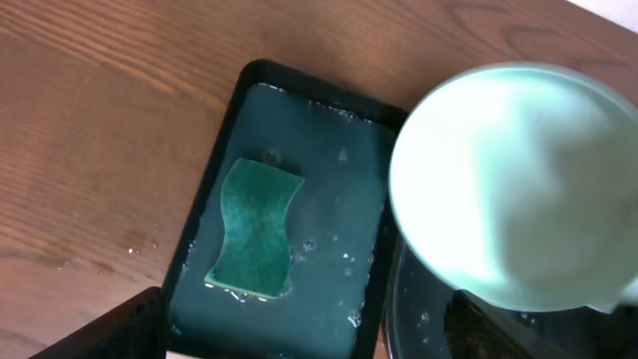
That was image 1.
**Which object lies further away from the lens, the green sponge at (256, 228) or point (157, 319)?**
green sponge at (256, 228)

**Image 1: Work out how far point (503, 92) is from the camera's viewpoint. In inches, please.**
9.8

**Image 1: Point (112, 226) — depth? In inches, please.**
12.4

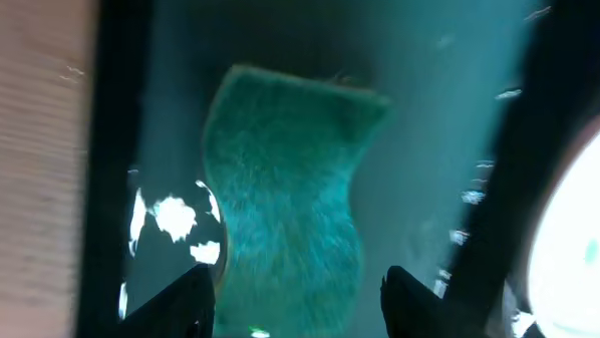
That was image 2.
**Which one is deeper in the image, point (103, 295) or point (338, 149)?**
point (103, 295)

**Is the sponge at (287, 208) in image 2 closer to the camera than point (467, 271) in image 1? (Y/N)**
Y

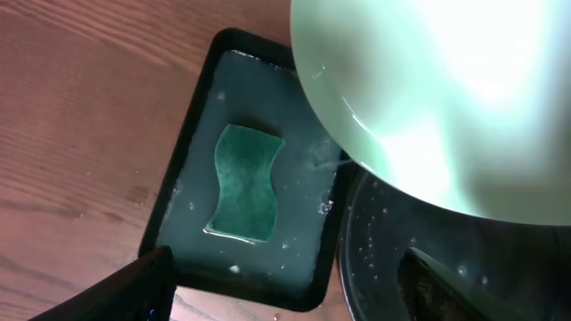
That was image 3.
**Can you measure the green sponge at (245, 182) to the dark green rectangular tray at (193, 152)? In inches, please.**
2.7

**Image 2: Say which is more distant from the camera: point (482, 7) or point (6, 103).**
point (482, 7)

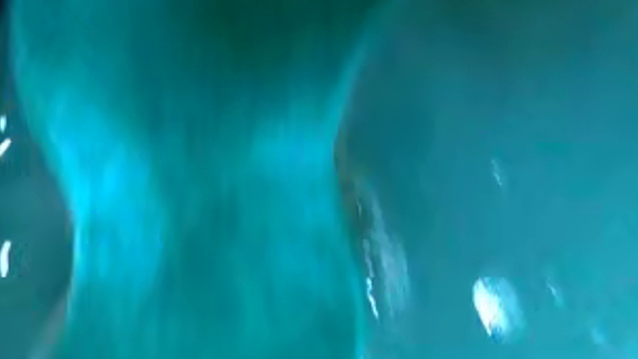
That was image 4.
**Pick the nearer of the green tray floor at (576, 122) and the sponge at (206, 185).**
sponge

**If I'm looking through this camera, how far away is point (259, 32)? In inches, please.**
4.7

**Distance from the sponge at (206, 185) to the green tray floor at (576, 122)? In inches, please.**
3.2

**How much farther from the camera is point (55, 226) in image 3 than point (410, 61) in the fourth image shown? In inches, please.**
5.5

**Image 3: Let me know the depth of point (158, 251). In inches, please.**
3.4

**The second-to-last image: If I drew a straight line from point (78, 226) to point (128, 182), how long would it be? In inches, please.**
2.5

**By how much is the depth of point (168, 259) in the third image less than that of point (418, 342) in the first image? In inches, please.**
10.2

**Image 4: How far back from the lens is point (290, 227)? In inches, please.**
5.2

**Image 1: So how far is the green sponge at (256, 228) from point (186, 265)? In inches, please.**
2.8

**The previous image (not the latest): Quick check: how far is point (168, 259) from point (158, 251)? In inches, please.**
0.4

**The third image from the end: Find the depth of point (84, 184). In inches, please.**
5.7

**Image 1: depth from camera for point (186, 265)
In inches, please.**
12.5

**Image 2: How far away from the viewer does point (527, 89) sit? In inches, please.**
6.4

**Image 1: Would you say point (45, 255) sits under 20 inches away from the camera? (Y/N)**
Y

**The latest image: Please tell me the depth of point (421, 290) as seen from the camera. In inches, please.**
6.3

